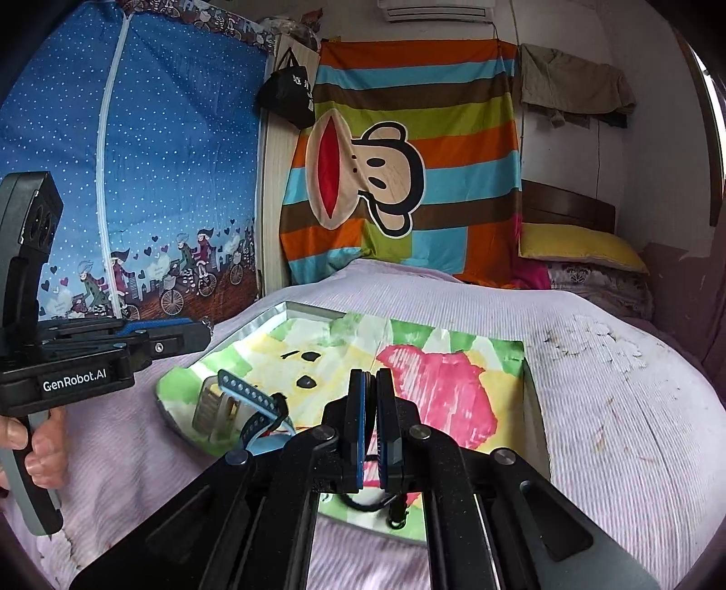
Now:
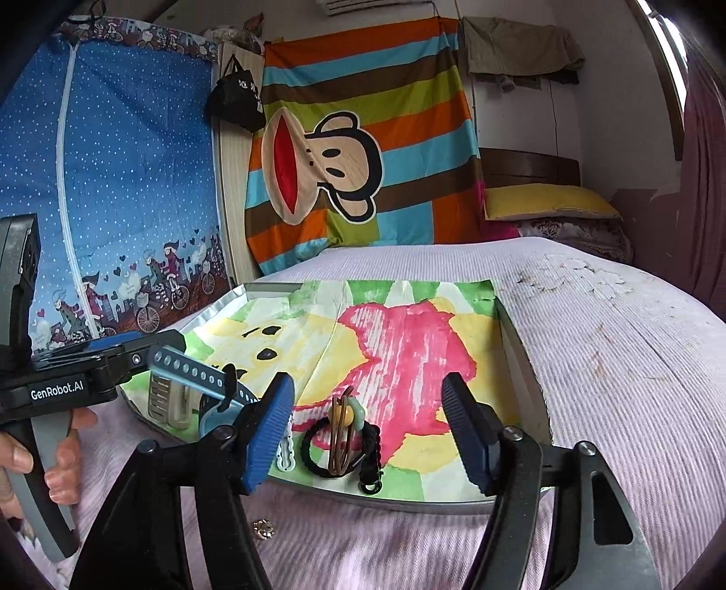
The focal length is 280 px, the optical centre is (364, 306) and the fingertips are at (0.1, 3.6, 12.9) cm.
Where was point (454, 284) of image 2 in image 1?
[488, 339]
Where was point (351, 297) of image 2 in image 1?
[392, 336]
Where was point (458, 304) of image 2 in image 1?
[490, 360]
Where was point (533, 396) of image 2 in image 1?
[541, 459]
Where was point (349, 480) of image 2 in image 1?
[378, 515]
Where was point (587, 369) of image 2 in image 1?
[590, 441]
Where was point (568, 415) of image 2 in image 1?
[566, 481]
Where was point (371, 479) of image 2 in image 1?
[398, 517]
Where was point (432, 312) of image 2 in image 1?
[465, 364]
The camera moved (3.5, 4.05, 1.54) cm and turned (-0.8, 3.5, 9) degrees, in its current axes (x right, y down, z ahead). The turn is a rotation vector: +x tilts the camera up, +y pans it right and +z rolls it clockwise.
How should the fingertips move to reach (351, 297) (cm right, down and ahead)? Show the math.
In image 1: (392, 336)
Lens distortion: small
With the camera's turn undone = (392, 336) rotated by (0.8, -3.5, -9) degrees = (379, 329)
Shift in y = 329 - 297 = 32 px
Pixels from centre = 329 - 306 = 23 px
Depth = (focal length * move down - pixels from centre * move ahead) / shift = (280 * 4.05 - 23 * 1.54) / 32 = (1134 - 35.42) / 32 = 1098.58 / 32 = 34.3 cm
Right of the camera = (x - centre x) * depth / focal length = (351 - 364) * 34.3 / 280 = -1.6 cm
Down from the camera = (y - centre y) * depth / focal length = (297 - 306) * 34.3 / 280 = -1.1 cm
Offset = (right, down, depth) - fingertips = (-1.6, -1.1, 34.3) - (0.1, 3.6, 12.9) = (-1.7, -4.7, 21.4) cm
If I closed now, would that point be between the fingertips? no
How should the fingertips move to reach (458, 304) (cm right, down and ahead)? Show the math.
In image 1: (490, 360)
Lens distortion: too large to triangulate
Depth by eye: about 30.8 cm
Right of the camera: about 10.7 cm
Down from the camera: about -0.3 cm
Offset = (right, down, depth) - fingertips = (10.7, -0.3, 30.8) - (0.1, 3.6, 12.9) = (10.6, -3.9, 17.9) cm
If I closed now, would that point be between the fingertips? no
